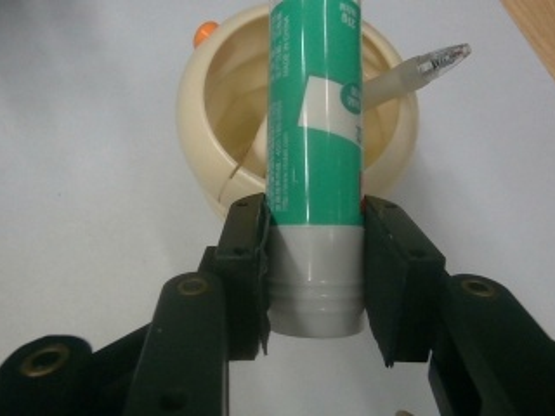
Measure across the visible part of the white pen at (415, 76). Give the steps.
True span: about 1.1 cm
Edges: (407, 59), (421, 87)
Span in pixels = sqrt((421 - 407)^2 + (87 - 59)^2) = 31 px
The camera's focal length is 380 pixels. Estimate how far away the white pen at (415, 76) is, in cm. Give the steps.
Depth = focal length * true span / span in pixels = 380 * 1.1 / 31 = 13.5 cm
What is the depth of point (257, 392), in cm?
21.5
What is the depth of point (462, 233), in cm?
24.1
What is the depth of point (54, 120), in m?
0.243
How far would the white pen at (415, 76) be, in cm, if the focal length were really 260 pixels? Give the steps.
Depth = focal length * true span / span in pixels = 260 * 1.1 / 31 = 9.2 cm
